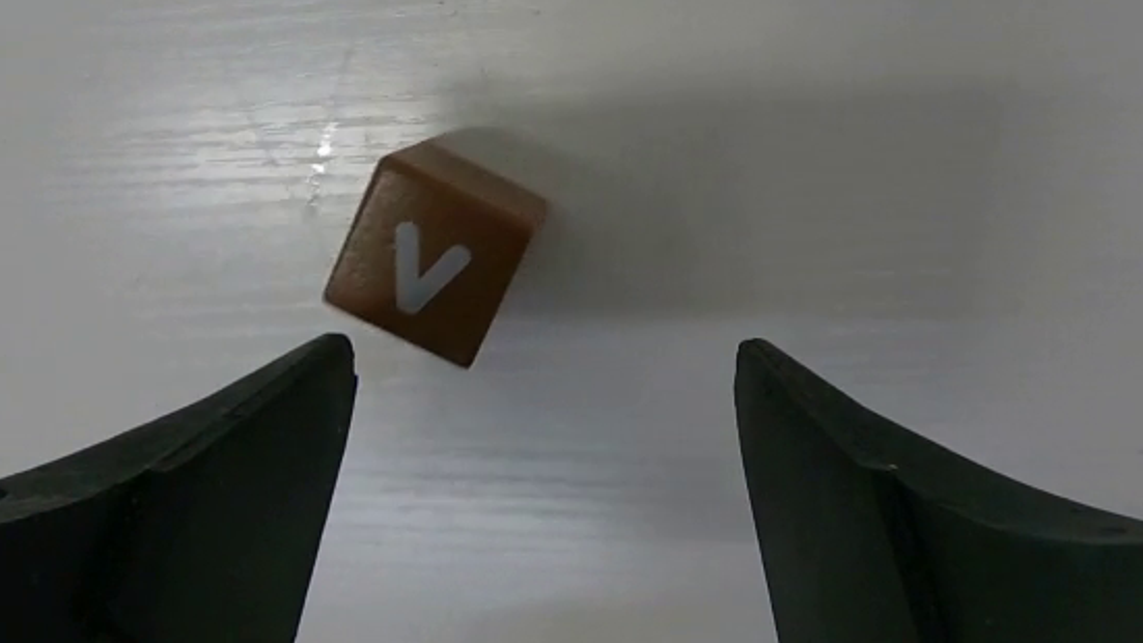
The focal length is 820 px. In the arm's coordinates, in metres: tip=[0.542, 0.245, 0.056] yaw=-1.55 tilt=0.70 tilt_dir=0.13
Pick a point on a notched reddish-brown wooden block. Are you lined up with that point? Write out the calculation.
Notched reddish-brown wooden block: at (440, 235)
Where the gripper would land if it went straight down: (557, 318)
Gap right in the picture: about -0.017 m
Gap up in the picture: about 0.023 m
Picture right, in the arm's axes = (cos(yaw), sin(yaw)) = (cos(-1.55), sin(-1.55)) = (0.021, -1.000)
Picture up, in the arm's axes = (-sin(yaw), cos(yaw)) = (1.000, 0.021)
Move = gap right * picture right + gap up * picture up = -0.017 * (0.021, -1.000) + 0.023 * (1.000, 0.021) = (0.023, 0.017) m
Goal = tip + move = (0.542, 0.245) + (0.023, 0.017) = (0.565, 0.262) m
Distance to move = sqrt(0.023^2 + 0.017^2) = 0.029 m
Lined up (within 0.02 m)? 0.029 >= 0.02, so no
